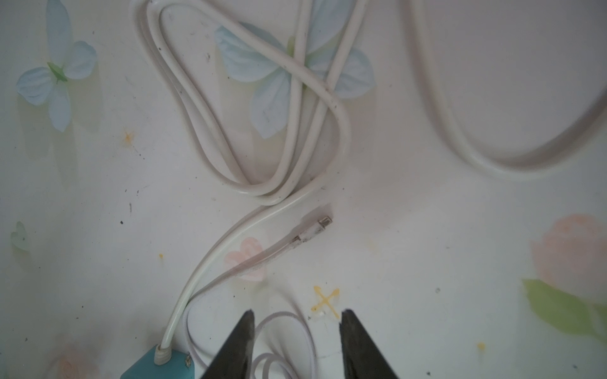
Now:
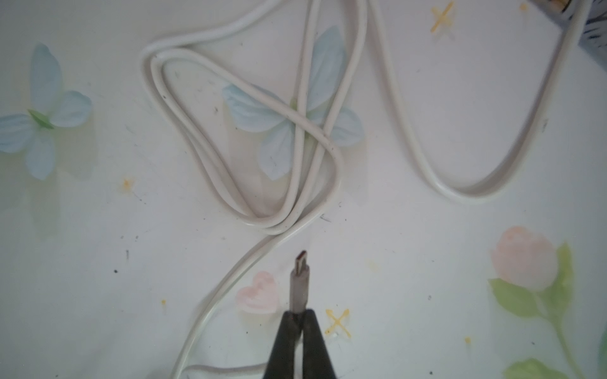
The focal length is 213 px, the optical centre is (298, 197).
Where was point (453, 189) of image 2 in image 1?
[488, 159]
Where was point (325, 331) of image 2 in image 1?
[313, 308]
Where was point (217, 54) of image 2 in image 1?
out of view
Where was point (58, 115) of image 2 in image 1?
[69, 67]
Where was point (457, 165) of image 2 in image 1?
[499, 126]
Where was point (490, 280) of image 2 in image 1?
[525, 281]
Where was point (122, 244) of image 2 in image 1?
[126, 197]
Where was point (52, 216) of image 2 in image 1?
[71, 166]
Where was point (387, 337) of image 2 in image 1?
[381, 326]
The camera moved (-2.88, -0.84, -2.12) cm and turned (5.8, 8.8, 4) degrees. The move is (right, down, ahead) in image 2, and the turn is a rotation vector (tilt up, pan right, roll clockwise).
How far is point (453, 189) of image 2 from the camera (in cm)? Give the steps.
In image 1: (488, 159)
Lens distortion: small
Without the rotation = (488, 159) rotated by (-5.8, -8.8, -4) degrees = (432, 173)
Shift in x = 432 - 453 = -21 px
Pixels from centre = 432 - 298 = 134 px
Depth = (focal length * move right - pixels from centre * move ahead) / shift = (213 * (-2.88) - 134 * (-2.12)) / (-21) = (-613.44 - (-284.08)) / (-21) = -329.36 / (-21) = 15.7 cm
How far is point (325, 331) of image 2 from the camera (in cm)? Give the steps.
In image 1: (313, 308)
Lens distortion: small, but non-square pixels can throw off triangulation
Depth: about 16.9 cm
